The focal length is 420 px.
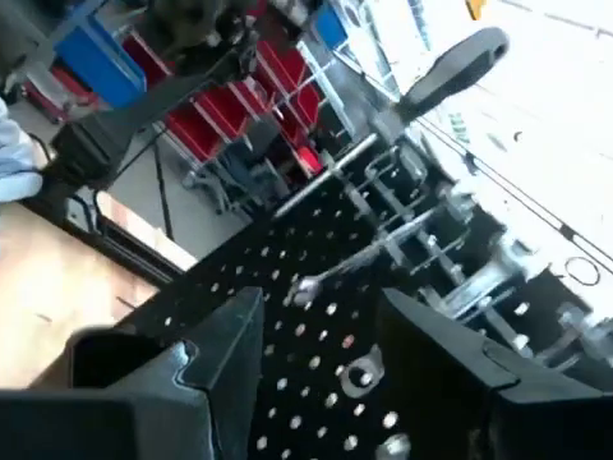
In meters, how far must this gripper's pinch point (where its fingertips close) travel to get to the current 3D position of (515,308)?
0.135

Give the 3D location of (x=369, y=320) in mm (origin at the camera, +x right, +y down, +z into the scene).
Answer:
(36, 52, 241)

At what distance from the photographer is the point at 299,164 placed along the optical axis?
413.8 centimetres

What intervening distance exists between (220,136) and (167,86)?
3.141 metres

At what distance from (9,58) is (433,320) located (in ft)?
9.814

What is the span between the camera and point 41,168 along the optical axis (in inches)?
21.79

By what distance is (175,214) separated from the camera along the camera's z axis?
3.096m

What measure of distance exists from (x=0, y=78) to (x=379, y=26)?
12.815 feet

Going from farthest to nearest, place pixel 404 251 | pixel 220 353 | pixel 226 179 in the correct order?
pixel 226 179
pixel 404 251
pixel 220 353

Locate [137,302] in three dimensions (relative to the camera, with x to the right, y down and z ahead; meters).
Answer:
(-0.270, 0.115, 0.637)

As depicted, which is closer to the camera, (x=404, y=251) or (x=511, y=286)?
(x=511, y=286)

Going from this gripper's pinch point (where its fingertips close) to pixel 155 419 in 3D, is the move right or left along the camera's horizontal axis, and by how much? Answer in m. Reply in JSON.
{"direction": "left", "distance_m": 0.019}

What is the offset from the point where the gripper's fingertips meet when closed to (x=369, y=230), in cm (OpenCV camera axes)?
(3.8, -1.9, 16.5)

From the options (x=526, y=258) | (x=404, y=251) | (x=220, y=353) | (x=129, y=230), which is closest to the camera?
(x=220, y=353)

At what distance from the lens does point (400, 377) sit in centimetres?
9.0

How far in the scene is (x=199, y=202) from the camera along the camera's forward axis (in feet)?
12.199

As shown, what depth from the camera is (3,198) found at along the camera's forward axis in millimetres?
479

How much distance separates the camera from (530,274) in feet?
0.680

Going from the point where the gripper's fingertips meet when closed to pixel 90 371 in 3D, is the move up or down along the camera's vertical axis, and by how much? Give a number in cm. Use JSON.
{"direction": "down", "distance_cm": 5.0}

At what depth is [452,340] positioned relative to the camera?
0.075m

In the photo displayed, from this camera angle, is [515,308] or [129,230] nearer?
[515,308]

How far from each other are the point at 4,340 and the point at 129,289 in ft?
0.807

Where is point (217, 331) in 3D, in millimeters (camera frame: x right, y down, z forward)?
(-16, 19, 75)

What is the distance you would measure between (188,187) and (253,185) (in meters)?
0.755

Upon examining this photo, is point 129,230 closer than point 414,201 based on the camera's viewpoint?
No

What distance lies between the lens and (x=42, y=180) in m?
0.549
